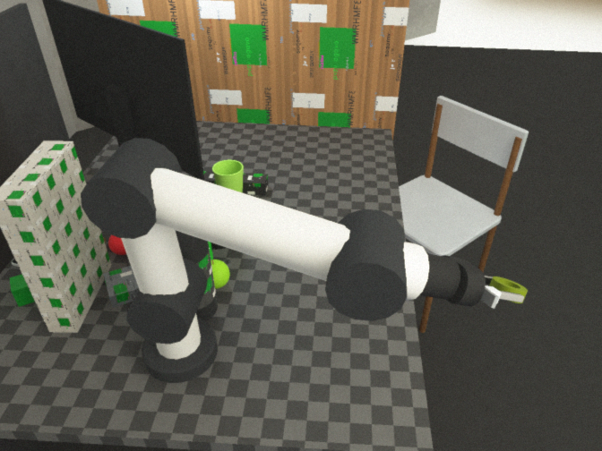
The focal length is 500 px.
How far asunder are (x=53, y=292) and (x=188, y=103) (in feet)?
1.537

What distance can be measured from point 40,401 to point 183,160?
59.6 centimetres

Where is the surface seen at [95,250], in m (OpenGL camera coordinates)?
(-0.427, -0.051, -1.060)

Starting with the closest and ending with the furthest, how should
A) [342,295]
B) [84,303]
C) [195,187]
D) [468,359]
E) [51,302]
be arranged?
1. [342,295]
2. [195,187]
3. [51,302]
4. [84,303]
5. [468,359]

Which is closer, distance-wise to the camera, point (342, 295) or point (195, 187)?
point (342, 295)

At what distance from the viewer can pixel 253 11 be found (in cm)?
149.2

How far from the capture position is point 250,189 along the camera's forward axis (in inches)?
53.43

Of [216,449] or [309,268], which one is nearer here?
[309,268]

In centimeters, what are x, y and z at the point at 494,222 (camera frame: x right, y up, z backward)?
(80.4, 1.3, -204.0)

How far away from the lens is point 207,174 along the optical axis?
4.514 feet

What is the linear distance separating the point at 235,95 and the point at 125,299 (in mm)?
858

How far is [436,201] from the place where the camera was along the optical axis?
2.154 m

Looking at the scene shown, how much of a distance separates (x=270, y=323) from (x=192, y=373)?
0.607ft

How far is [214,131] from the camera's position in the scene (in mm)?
1668

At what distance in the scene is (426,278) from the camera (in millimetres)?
644

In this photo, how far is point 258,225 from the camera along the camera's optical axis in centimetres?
64.7

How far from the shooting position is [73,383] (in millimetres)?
899

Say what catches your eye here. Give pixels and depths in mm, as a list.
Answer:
- monitor [128, 80]: 1206 mm
- box [121, 285]: 1048 mm
